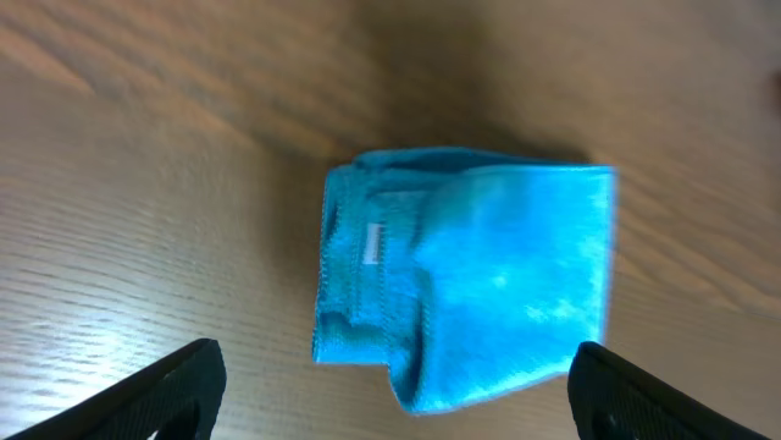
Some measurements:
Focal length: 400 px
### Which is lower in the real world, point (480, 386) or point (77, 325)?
Point (77, 325) is lower.

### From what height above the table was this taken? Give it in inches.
The camera is at 8.0 inches.

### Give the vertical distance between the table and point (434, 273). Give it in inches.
It's 1.6 inches up.

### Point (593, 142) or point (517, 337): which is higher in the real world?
Point (517, 337) is higher.

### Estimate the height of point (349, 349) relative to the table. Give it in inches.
It's 0.9 inches up.

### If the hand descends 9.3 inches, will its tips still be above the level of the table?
no

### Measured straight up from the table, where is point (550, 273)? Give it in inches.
It's 1.6 inches up.

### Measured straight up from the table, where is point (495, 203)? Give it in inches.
Its height is 1.6 inches.

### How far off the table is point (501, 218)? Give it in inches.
Its height is 1.6 inches.

